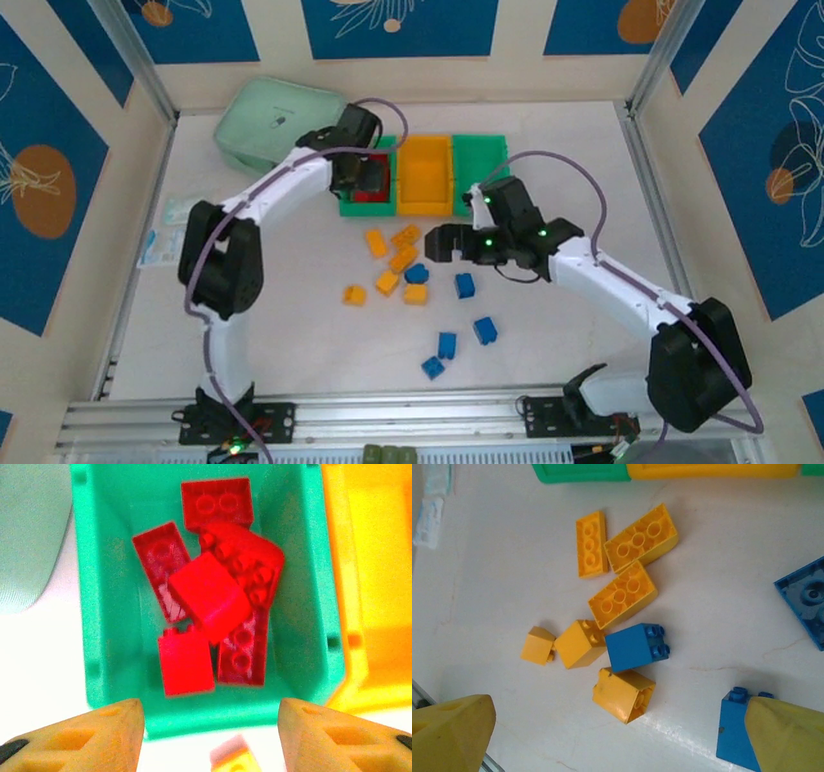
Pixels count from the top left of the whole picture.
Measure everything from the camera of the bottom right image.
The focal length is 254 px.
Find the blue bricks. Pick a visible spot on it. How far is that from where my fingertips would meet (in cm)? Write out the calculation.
Where the fingertips would meet: at (620, 708), depth ≈ 9.4 cm
Blue bricks: at (637, 647), depth ≈ 19.8 cm
Ahead = object depth − fingertip depth = 19.8 − 9.4 = 10.4 cm
Right of the fingertips ≈ 1.5 cm
Down from the fingertips ≈ -1.0 cm
Total distance = √(ahead² + right² + down²) = √(10.4² + 1.5² + (-1.0)²) = 10.6 cm
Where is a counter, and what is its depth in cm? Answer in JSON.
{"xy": [495, 567], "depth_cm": 36.9}
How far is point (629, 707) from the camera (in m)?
0.199
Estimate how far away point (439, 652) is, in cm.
45.7
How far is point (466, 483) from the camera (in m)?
0.434
